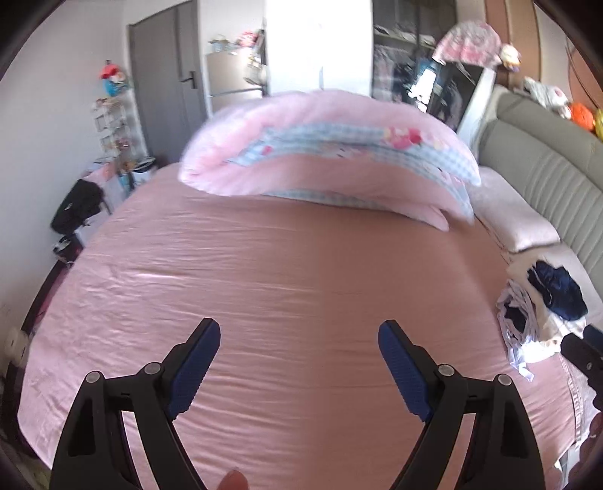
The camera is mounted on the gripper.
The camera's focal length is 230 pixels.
What is the depth value of the point at (299, 143) (millimetres)? A rough figure will do. Tell me briefly.
Roughly 500 mm.
camera to the point at (291, 292) distance pls
Use millimetres. A rough figure will do. Tell me briefly.
About 435 mm.
The point at (459, 97): how much farther than the point at (232, 134) (millimetres)? A rough figure will do. Tell me briefly.
735 mm.
Please estimate how far the point at (291, 292) lies from the point at (319, 323). Use millimetres. A rough figure will do. Tell me briefly.
Straight line: 83 mm.
How far away does the point at (319, 323) sit from the point where this was shot (millimetres)? A rough figure will do. Tell me briefly.
387 mm from the camera.
At what distance from the camera does the point at (241, 134) appear (millimetres)? A rough figure will do. Tell me briefly.
About 470 mm.
Under 300 mm from the camera, the point at (154, 207)?
No.
